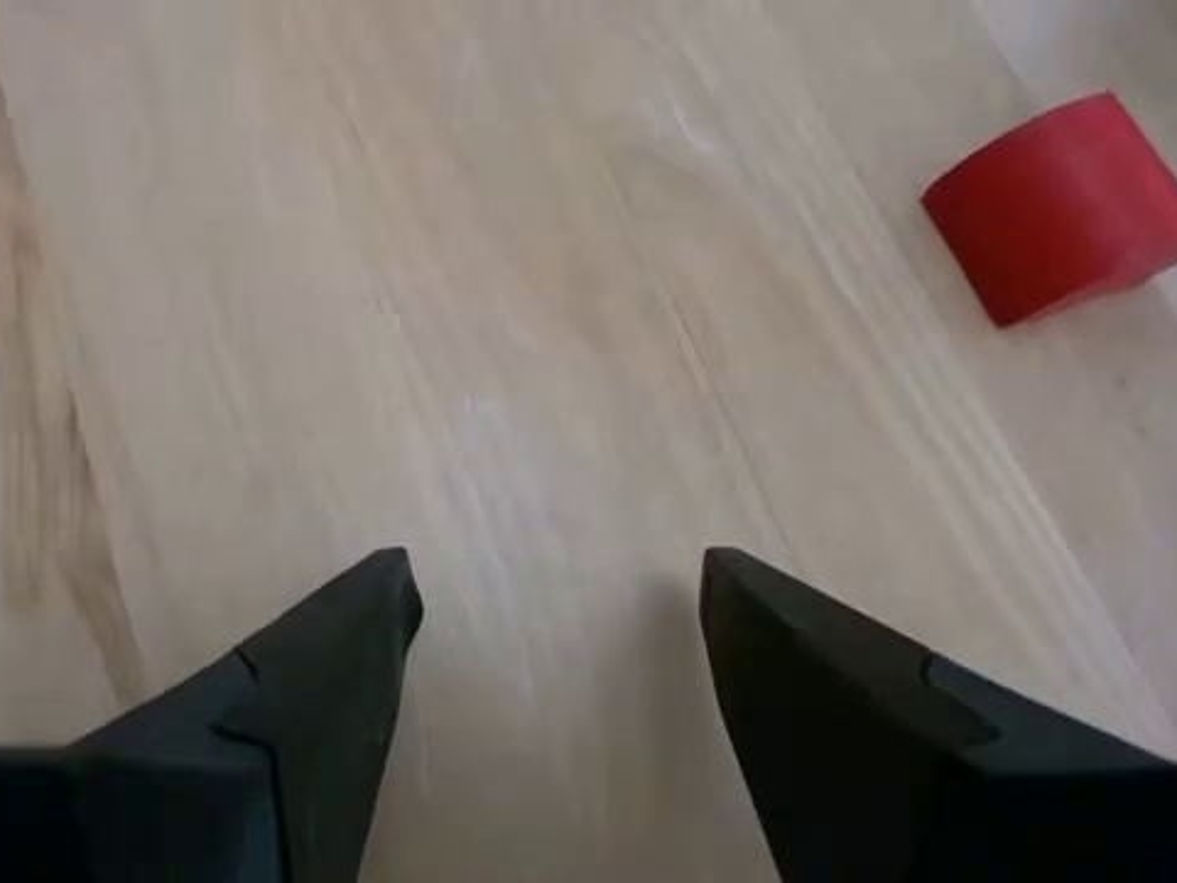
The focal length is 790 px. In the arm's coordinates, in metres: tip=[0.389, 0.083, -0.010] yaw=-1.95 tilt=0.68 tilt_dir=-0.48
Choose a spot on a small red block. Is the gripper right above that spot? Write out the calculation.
Small red block: pixel (1062, 209)
Spot straight below the gripper: (555, 582)
Gap right in the image ≈ 0.085 m
Gap up in the image ≈ 0.061 m
Image right, in the arm's axes = (cos(yaw), sin(yaw)) = (cos(-1.95), sin(-1.95)) = (-0.370, -0.929)
Image up, in the arm's axes = (-sin(yaw), cos(yaw)) = (0.929, -0.370)
Move = gap right × image right + gap up × image up = 0.085 × (-0.370, -0.929) + 0.061 × (0.929, -0.370) = (0.025, -0.102) m
New position = tip + move = (0.389, 0.083) + (0.025, -0.102) = (0.414, -0.019) m
Length of the move = √(0.025² + (-0.102)²) = 0.105 m
Lined up (within 0.02 m)? 0.105 ≥ 0.02, so no
